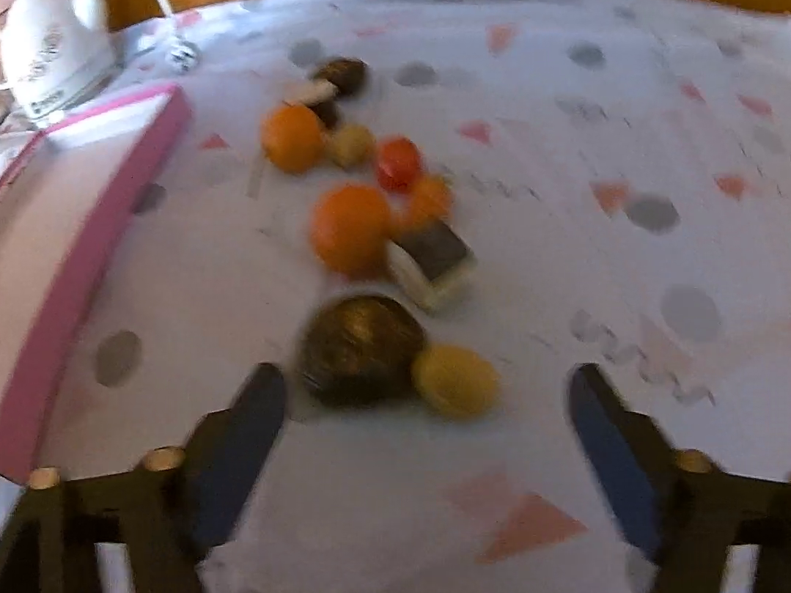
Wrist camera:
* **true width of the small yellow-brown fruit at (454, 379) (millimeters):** 31
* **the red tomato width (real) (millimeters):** 24
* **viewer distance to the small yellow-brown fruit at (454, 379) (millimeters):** 145
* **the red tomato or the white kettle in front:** red tomato
